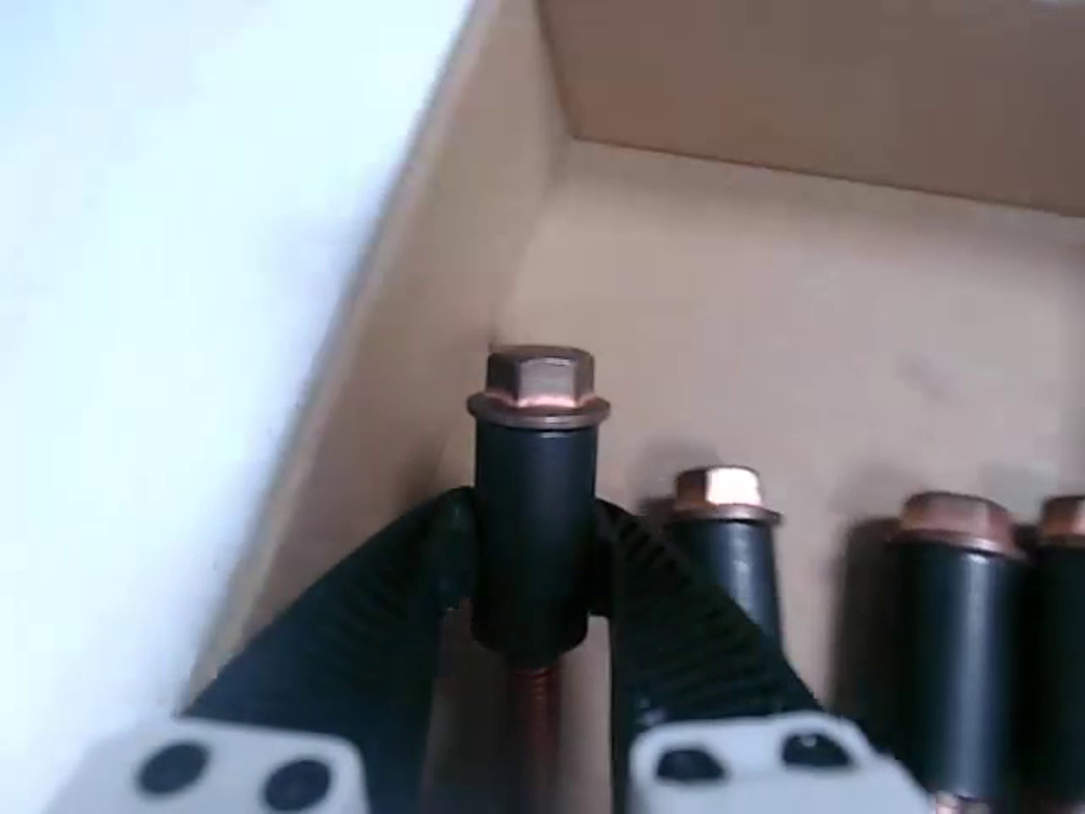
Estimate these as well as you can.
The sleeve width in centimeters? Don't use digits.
Two centimetres.
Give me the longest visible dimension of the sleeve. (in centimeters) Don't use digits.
Five centimetres.
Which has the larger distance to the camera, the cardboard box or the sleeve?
The cardboard box.
